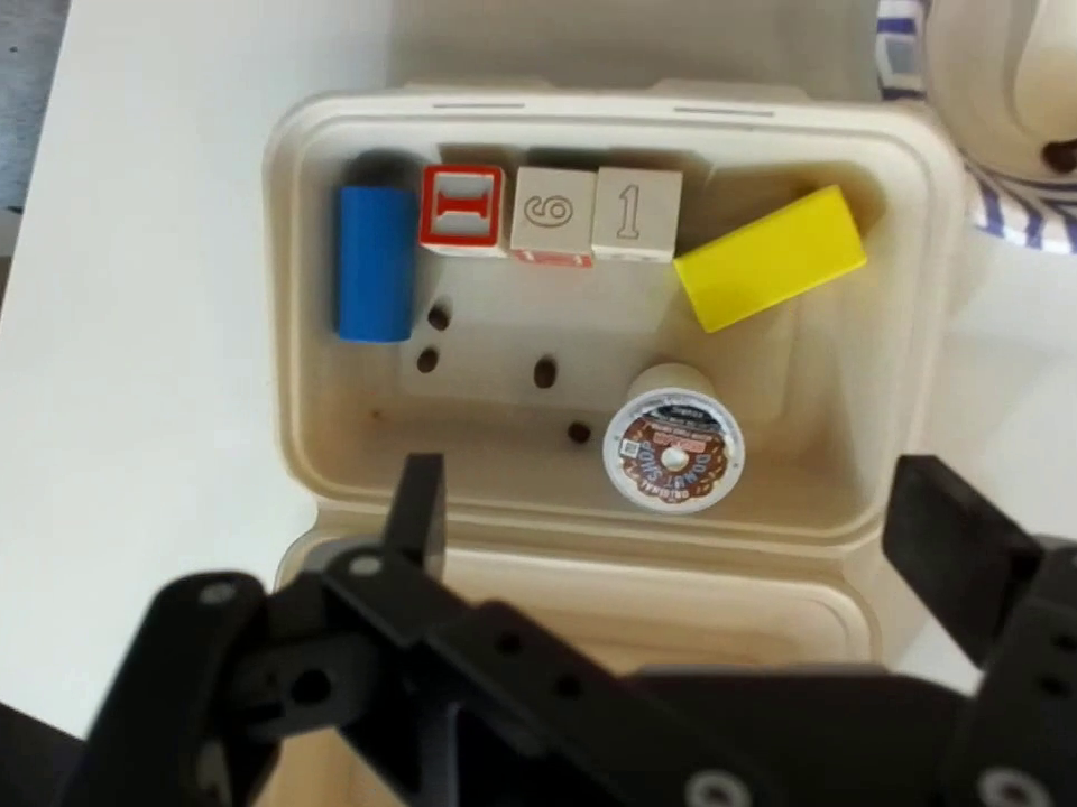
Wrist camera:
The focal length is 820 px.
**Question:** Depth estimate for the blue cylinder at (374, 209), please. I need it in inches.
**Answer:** 12.5 inches

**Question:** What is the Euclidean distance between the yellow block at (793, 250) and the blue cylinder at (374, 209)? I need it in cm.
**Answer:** 15.7 centimeters

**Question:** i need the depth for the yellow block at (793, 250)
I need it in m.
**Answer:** 0.292 meters

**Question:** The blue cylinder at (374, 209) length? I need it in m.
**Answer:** 0.061 meters

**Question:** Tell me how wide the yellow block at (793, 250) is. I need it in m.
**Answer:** 0.030 meters

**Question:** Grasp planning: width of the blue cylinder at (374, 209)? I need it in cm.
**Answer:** 3.0 centimeters

